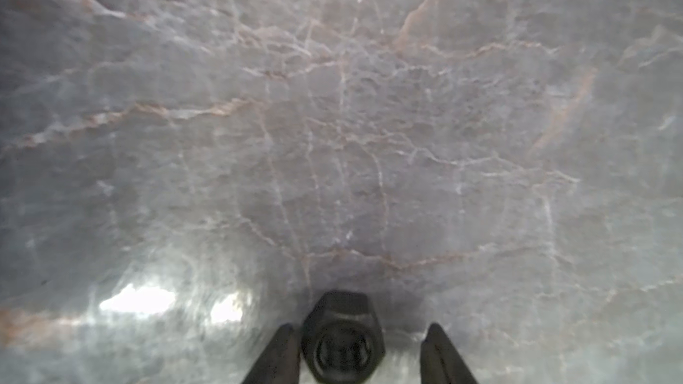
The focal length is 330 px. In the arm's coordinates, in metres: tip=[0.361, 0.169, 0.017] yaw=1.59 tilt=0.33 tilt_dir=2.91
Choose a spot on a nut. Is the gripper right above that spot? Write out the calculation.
Nut: at (343, 336)
Going straight down, the gripper lands at: (357, 348)
Gap right in the picture ≈ -0.004 m
Gap up in the picture ≈ 0.008 m
Picture right, in the arm's axes = (cos(yaw), sin(yaw)) = (cos(1.59), sin(1.59)) = (-0.019, 1.000)
Picture up, in the arm's axes = (-sin(yaw), cos(yaw)) = (-1.000, -0.019)
Move = gap right × picture right + gap up × picture up = -0.004 × (-0.019, 1.000) + 0.008 × (-1.000, -0.019) = (-0.008, -0.004) m
Goal = tip + move = (0.361, 0.169) + (-0.008, -0.004) = (0.353, 0.165) m
Distance to move = √((-0.008)² + (-0.004)²) = 0.009 m
Lined up (within 0.02 m)? 0.009 < 0.02, so yes
